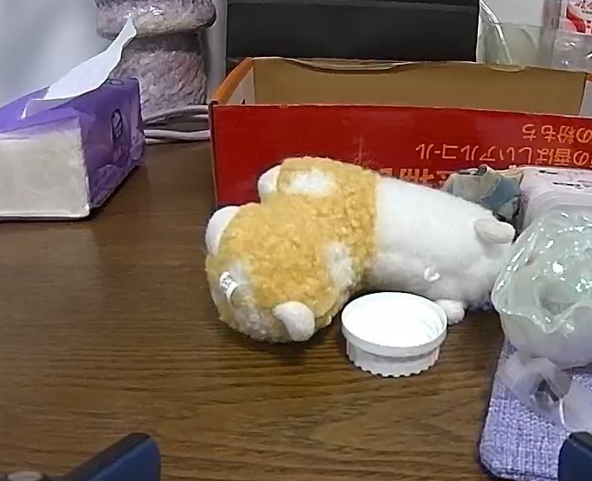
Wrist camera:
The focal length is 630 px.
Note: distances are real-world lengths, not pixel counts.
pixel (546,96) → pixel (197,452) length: 520 millimeters.
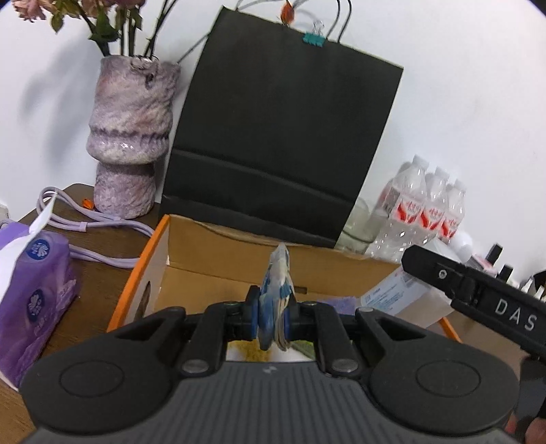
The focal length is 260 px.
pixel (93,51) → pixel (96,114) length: 218 millimeters.
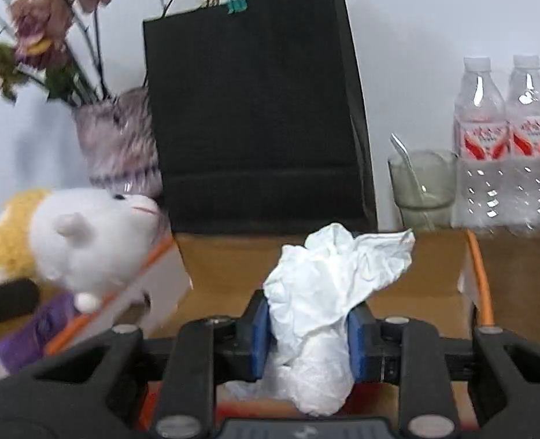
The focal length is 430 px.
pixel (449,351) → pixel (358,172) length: 380 millimeters.
